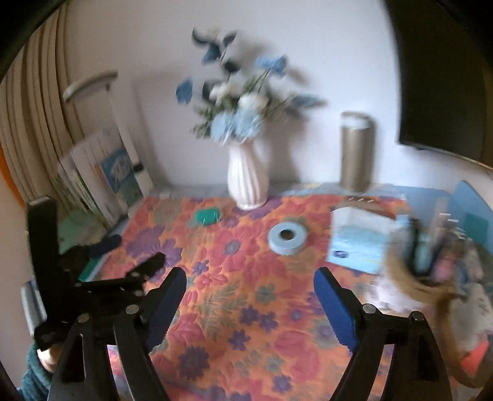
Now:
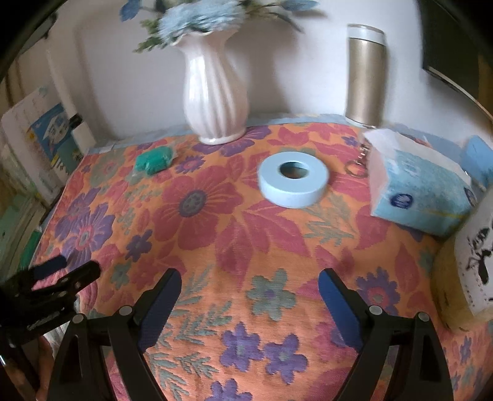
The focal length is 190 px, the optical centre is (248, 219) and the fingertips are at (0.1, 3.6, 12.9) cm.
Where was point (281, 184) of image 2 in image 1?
[279, 242]
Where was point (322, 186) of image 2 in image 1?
[301, 244]
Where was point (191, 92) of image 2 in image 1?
[232, 174]
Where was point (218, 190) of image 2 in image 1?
[247, 241]
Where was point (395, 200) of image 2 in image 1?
[336, 254]
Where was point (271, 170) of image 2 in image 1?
[276, 234]
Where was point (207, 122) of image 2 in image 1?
[242, 195]
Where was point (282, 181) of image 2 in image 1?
[280, 240]
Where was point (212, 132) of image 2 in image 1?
[245, 201]
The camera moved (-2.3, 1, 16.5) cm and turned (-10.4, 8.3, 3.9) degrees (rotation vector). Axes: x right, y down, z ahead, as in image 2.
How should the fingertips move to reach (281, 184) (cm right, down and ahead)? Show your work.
Same point in image 1: (279, 242)
Lens distortion: small
With the camera's turn undone = (279, 242) rotated by (10.4, -8.3, -3.9) degrees = (251, 206)
Parallax in x = 251 - 281 = -30 px
Pixels from centre = 251 - 248 = 3 px
Depth = (focal length × move right - pixels from centre × move ahead) / parallax = (190 × (-2.3) - 3 × 16.5) / (-30) = (-437 - 49.5) / (-30) = -486.5 / (-30) = 16.2 cm
Right of the camera = (x - centre x) × depth / focal length = (281 - 248) × 16.2 / 190 = 2.8 cm
Down from the camera = (y - centre y) × depth / focal length = (184 - 219) × 16.2 / 190 = -3.0 cm
From the fingertips = (right, down, depth) - fingertips = (2.8, -3.0, 16.2) - (0.1, 3.6, 12.9) = (2.7, -6.6, 3.3) cm
Between the fingers? no
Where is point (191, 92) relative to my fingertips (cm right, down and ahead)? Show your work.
Same point in image 1: (232, 174)
Lens distortion: too large to triangulate
Estimated depth ≈ 20.1 cm
Right of the camera ≈ -7.6 cm
Down from the camera ≈ -16.7 cm
From the fingertips = (right, down, depth) - fingertips = (-7.6, -16.7, 20.1) - (0.1, 3.6, 12.9) = (-7.7, -20.3, 7.2) cm
Between the fingers? no
